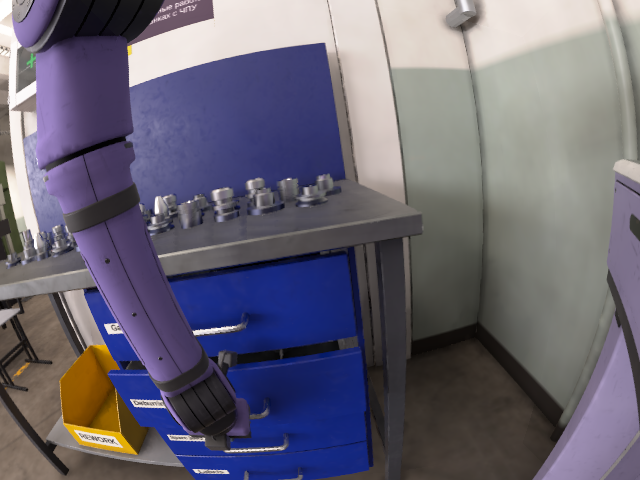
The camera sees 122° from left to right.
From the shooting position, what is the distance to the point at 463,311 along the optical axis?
127.4 centimetres

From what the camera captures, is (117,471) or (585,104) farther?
(117,471)

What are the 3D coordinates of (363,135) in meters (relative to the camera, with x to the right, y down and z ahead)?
(0.154, -0.370, 1.012)

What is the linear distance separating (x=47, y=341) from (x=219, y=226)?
2.60m

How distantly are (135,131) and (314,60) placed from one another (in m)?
0.66

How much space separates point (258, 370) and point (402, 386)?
308 mm

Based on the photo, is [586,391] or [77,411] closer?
[586,391]

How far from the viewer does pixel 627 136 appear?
1.234 feet

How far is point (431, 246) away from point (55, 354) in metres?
2.63

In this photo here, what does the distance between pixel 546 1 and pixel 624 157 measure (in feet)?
1.64

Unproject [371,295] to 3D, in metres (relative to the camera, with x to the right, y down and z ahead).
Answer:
(0.208, 0.225, 1.188)

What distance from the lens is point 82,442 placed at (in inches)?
26.52

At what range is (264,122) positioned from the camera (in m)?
0.91

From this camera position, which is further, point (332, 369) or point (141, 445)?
point (141, 445)

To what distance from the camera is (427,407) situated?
1.00 meters

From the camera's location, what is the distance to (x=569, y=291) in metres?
0.69

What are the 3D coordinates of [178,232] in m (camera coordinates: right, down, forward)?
(-0.279, -0.015, 0.547)

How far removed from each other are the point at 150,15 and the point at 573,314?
1.12 meters

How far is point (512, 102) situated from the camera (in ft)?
2.64

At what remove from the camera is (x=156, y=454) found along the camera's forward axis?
0.70 metres

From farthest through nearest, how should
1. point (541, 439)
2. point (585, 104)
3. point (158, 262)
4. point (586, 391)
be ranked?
point (541, 439) > point (585, 104) > point (586, 391) > point (158, 262)

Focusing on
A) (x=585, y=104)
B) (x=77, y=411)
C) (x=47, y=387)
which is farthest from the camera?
(x=47, y=387)

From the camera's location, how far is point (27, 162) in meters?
0.82
